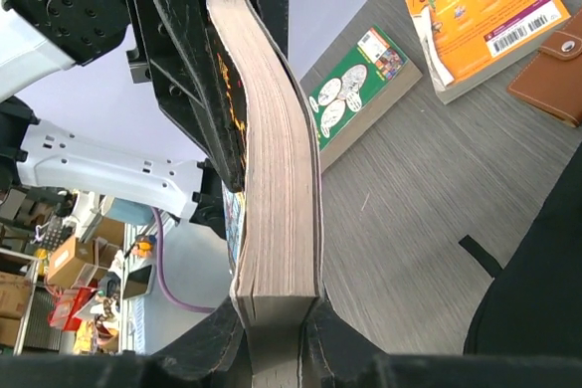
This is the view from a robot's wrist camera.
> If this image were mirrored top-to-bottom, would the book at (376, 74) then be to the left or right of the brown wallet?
Left.
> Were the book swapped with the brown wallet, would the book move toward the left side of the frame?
No.
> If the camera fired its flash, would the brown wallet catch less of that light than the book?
No.
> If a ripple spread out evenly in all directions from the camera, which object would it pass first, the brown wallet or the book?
The brown wallet.
